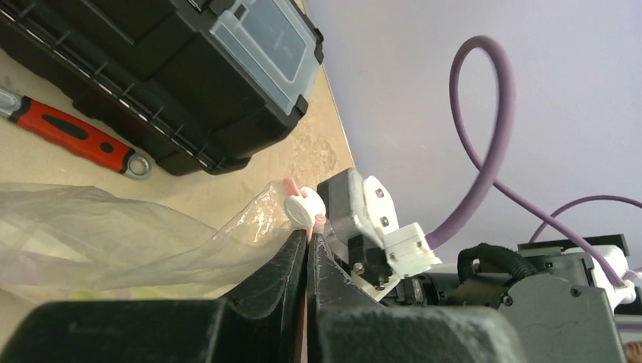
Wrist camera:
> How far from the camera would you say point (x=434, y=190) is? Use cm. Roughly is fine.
roughly 82cm
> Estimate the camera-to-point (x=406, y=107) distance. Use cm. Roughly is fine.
roughly 81cm
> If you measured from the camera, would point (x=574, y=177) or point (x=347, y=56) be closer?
point (x=574, y=177)
